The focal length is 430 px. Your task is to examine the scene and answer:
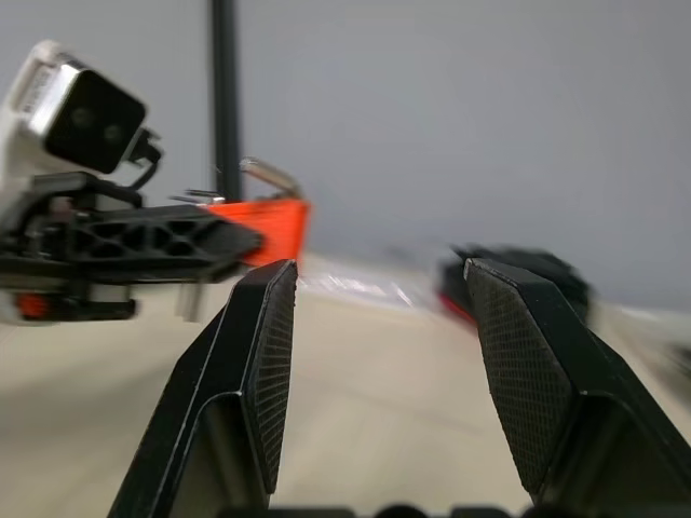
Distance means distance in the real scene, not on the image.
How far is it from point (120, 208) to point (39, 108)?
0.049 metres

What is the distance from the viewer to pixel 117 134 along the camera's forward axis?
185 millimetres

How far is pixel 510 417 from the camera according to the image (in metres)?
0.077

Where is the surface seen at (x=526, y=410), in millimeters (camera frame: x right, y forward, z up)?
(31, 70, -25)

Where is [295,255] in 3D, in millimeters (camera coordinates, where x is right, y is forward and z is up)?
(-15, 146, 1)

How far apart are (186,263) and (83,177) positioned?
2.28 inches

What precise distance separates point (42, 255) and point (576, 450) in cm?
18.0

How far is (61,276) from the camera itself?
161 millimetres

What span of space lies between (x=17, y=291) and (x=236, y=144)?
855 mm

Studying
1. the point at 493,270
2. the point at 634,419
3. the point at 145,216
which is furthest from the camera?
the point at 145,216

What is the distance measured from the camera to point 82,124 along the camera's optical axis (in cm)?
17.4

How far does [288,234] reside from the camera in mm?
147

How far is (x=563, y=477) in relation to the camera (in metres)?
0.063

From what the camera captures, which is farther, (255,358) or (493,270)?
(493,270)

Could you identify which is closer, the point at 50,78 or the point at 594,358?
the point at 594,358

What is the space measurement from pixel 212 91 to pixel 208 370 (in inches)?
39.06

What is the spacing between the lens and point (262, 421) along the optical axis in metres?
0.064

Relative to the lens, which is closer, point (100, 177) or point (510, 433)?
point (510, 433)

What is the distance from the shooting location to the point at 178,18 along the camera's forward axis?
2.748ft

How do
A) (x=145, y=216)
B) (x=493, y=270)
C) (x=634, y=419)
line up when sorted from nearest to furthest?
(x=634, y=419), (x=493, y=270), (x=145, y=216)

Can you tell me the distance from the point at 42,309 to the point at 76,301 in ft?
0.072

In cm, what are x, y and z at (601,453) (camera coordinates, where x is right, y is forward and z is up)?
(3.8, 6.0, -2.8)

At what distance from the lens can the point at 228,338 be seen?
6.7 cm
